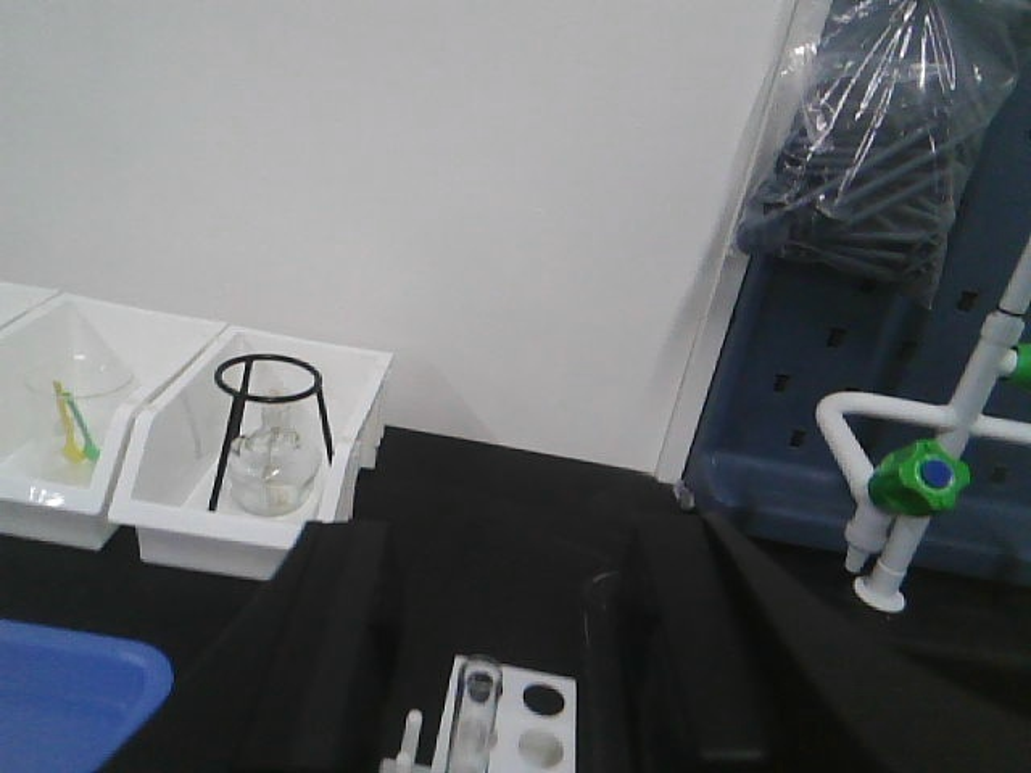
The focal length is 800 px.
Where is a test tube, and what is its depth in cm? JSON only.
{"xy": [477, 691], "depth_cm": 43.2}
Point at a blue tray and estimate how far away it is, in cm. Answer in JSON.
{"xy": [76, 691], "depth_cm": 48.7}
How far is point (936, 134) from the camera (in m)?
0.643
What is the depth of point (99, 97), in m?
0.734
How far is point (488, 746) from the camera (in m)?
0.401
